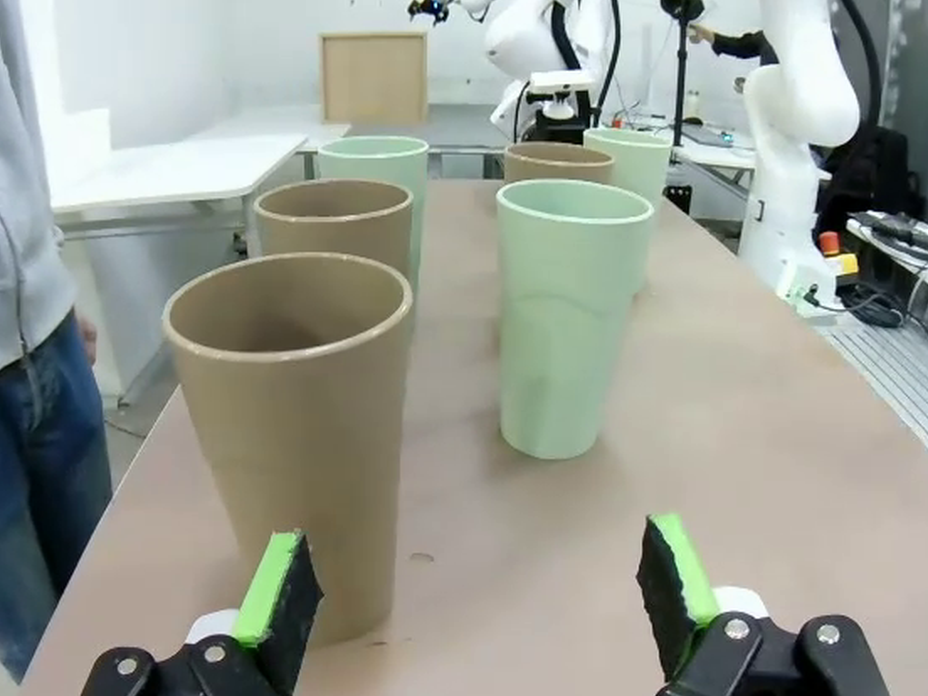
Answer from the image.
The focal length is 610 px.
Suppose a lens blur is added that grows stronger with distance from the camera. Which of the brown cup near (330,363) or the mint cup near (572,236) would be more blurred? the mint cup
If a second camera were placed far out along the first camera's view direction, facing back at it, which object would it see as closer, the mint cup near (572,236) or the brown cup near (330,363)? the mint cup
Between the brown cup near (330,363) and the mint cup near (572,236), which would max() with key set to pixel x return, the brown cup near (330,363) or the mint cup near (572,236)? the mint cup
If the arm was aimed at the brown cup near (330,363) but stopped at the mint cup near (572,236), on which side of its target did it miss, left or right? right
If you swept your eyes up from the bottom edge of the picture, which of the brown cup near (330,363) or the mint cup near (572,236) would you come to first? the brown cup
